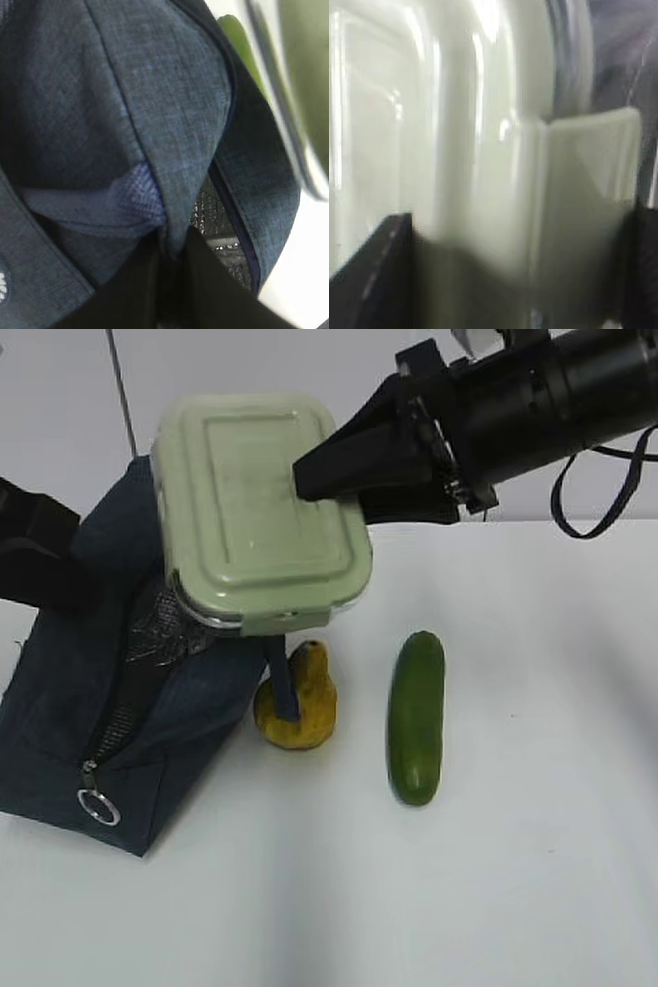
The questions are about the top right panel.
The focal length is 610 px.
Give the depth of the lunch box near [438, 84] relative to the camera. Its depth is about 0.09m.
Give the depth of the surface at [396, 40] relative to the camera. Its depth is about 0.10m.
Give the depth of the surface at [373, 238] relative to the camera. Its depth is about 0.10m.
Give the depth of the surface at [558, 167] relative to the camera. Its depth is about 0.09m.
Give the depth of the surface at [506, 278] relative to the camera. Its depth is about 0.10m.
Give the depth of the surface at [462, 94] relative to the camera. Its depth is about 0.09m.
